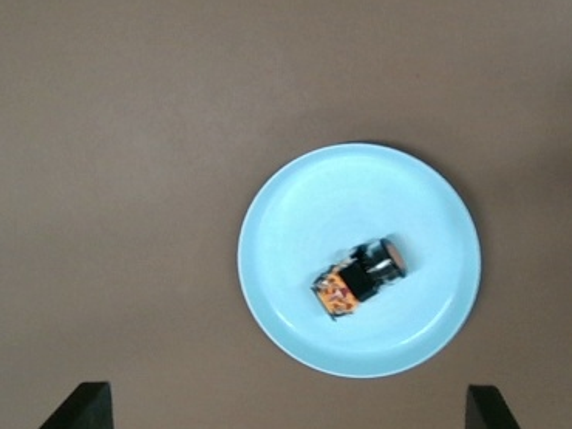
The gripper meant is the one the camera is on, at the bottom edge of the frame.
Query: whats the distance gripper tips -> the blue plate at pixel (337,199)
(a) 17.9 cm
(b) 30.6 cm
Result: b
